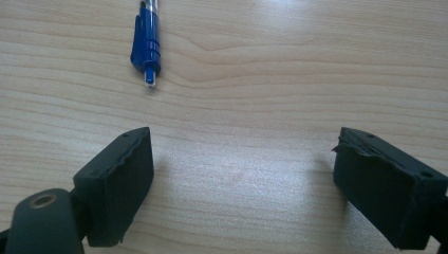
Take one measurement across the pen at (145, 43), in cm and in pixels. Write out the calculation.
Real size ≈ 1.5 cm
Edge pixels: (133, 43), (159, 43)
Size in pixels = 159 - 133 = 26 px
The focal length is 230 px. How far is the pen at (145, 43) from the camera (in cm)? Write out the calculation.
Distance = focal length × real size / size in pixels = 230 × 1.5 / 26 = 13.3 cm
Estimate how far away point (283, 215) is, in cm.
9.7
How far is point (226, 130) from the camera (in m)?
0.115
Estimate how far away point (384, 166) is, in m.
0.066
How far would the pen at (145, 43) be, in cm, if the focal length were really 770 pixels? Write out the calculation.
Distance = focal length × real size / size in pixels = 770 × 1.5 / 26 = 44.4 cm
